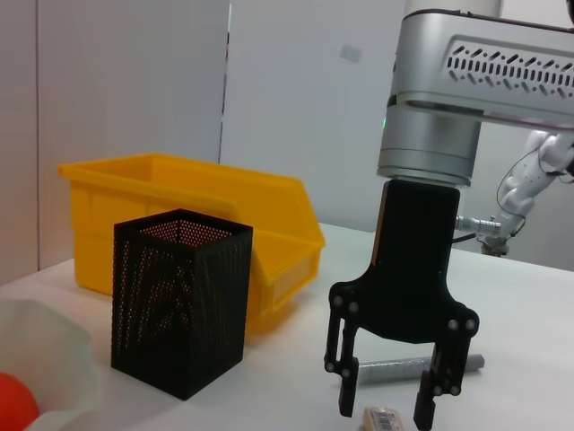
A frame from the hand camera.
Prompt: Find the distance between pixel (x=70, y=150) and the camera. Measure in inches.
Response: around 22.4 in

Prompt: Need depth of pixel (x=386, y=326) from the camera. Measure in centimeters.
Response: around 28.9 cm

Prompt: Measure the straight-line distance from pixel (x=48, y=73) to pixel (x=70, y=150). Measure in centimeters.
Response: around 8.1 cm

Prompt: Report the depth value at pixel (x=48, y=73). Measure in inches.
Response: around 20.7 in

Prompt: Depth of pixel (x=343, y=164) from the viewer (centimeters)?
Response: around 85.0 cm

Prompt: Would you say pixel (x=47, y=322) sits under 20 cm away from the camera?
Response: no

